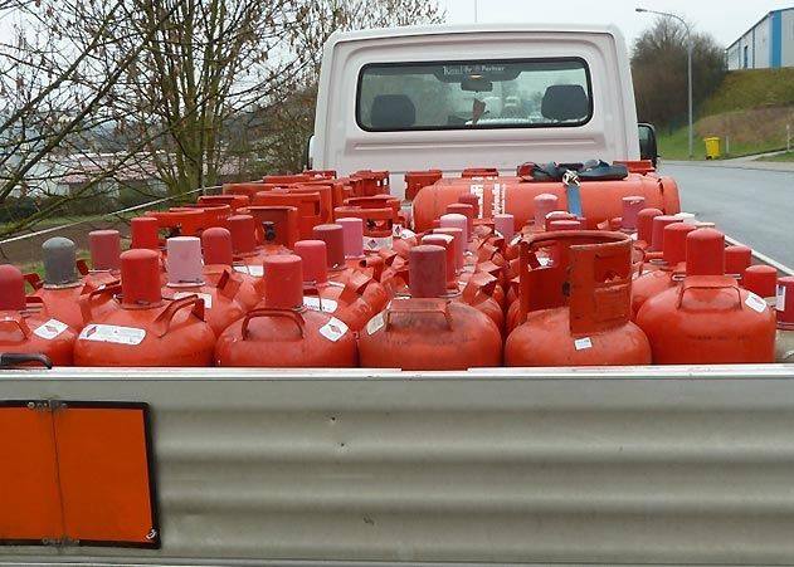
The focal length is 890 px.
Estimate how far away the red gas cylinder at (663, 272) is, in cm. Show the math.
Opposite edges: (688, 223), (634, 317)
Actual size ≈ 25.9 cm
Size in the image = sqrt((688 - 634)^2 + (317 - 223)^2) = 108 px
Depth = focal length * actual size / size in the image = 890 * 25.9 / 108 = 213.4 cm
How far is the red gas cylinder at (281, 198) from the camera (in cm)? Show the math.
Opposite edges: (252, 203), (322, 203)
Actual size ≈ 24.4 cm
Size in the image = 322 - 252 = 70 px
Depth = focal length * actual size / size in the image = 890 * 24.4 / 70 = 310.2 cm
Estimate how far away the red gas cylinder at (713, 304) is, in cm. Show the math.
Opposite edges: (635, 316), (775, 316)
Actual size ≈ 28.2 cm
Size in the image = 775 - 635 = 140 px
Depth = focal length * actual size / size in the image = 890 * 28.2 / 140 = 179.3 cm
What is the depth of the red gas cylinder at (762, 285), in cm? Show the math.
Opposite edges: (770, 266), (770, 305)
Actual size ≈ 9.3 cm
Size in the image = 305 - 266 = 39 px
Depth = focal length * actual size / size in the image = 890 * 9.3 / 39 = 212.2 cm
